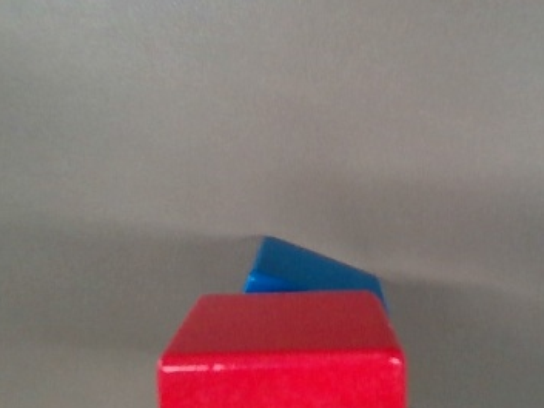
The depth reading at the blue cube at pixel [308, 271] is 21.3 centimetres.
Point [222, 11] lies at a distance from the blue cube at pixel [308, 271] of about 9.9 centimetres.
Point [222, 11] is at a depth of 22.1 centimetres.
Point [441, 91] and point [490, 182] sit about 4.0 centimetres from each other.
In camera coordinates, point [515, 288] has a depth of 23.0 centimetres.
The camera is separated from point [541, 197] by 22.2 centimetres.
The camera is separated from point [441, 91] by 21.9 centimetres.
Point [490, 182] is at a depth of 22.3 centimetres.
